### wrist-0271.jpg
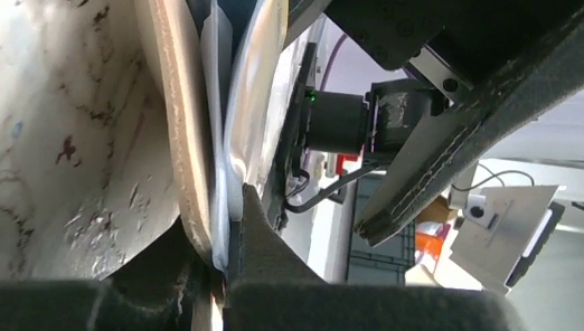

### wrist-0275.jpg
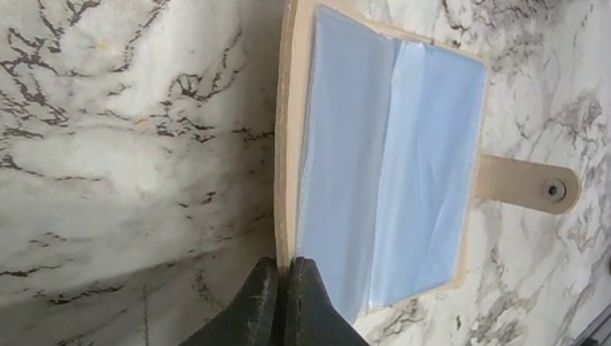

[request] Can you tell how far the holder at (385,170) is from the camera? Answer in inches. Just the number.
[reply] 8
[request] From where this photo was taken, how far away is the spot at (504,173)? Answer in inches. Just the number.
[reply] 10
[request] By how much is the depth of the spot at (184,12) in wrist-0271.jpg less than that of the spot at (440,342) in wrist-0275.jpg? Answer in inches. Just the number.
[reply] 7
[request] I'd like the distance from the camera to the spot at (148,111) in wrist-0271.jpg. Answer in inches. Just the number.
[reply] 5
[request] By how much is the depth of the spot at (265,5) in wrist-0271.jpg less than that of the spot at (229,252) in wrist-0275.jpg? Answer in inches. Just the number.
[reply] 2
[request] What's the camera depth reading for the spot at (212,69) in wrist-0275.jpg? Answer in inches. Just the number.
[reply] 6
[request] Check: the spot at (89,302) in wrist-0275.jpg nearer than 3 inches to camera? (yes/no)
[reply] no
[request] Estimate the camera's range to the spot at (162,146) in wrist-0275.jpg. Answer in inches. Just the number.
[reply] 5
